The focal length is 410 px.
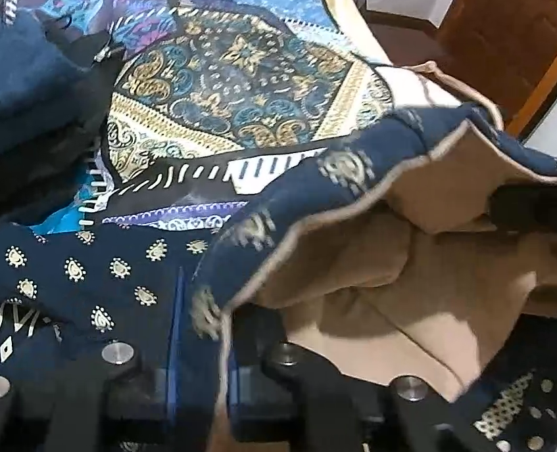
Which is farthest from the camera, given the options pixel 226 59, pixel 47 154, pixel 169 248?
pixel 226 59

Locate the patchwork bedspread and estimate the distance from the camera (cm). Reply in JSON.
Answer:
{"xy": [236, 80], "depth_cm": 28.9}

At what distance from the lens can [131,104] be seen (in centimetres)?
27.4

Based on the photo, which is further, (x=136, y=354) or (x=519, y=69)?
(x=519, y=69)

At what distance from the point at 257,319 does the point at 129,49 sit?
287 millimetres

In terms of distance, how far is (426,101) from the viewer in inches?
13.06

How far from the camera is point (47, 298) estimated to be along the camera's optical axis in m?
0.159

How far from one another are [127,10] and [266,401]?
0.358m

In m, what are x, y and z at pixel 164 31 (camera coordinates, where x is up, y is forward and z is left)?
(0.157, 0.291, 0.089)

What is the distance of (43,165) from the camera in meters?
0.220

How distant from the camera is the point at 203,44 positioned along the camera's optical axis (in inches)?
11.37

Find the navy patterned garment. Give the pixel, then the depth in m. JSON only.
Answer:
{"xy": [85, 277], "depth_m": 0.169}

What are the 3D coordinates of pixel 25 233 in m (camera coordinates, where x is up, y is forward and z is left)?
(-0.007, 0.168, 0.121)

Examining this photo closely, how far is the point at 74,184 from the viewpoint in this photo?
25.1 centimetres

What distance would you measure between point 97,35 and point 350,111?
21.1cm

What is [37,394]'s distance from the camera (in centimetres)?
6.3

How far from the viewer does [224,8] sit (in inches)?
13.64

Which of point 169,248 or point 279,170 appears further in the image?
point 279,170

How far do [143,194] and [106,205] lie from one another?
0.025 m
